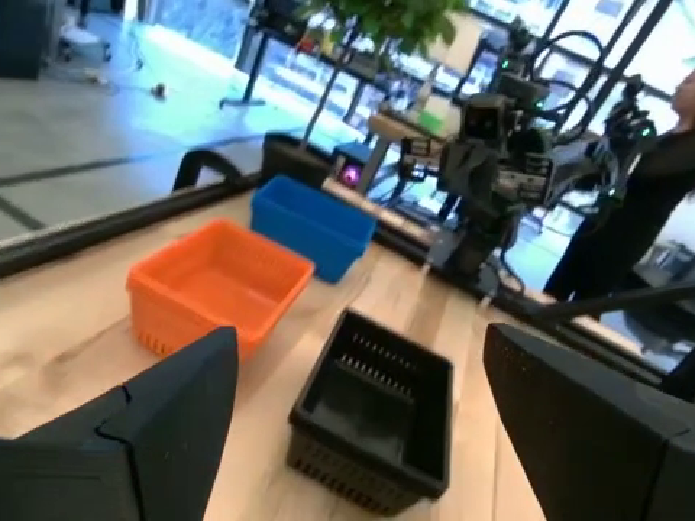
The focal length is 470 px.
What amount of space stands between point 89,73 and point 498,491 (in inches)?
164.13

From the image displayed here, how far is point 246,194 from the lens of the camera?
0.731 meters

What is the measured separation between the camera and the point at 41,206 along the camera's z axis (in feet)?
6.226

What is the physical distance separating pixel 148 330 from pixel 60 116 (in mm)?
2999

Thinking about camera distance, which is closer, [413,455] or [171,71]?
[413,455]

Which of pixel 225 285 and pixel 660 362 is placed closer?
pixel 225 285

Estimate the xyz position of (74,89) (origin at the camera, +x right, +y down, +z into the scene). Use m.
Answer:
(-1.928, -1.211, 3.185)

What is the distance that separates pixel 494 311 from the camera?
75.4 cm

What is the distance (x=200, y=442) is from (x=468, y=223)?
2.358 ft

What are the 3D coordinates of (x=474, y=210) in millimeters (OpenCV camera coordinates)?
(194, -77, 739)

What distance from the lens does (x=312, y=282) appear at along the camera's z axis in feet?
1.927

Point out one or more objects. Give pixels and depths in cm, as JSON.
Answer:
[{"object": "baskets", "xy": [361, 348], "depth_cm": 44.5}]

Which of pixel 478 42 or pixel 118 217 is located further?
pixel 478 42

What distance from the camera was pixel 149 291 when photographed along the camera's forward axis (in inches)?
13.40

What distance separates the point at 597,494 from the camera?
2.84 inches

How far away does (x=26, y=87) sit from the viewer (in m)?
2.870

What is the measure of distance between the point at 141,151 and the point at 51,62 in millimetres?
1319

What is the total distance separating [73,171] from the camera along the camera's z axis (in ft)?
7.392
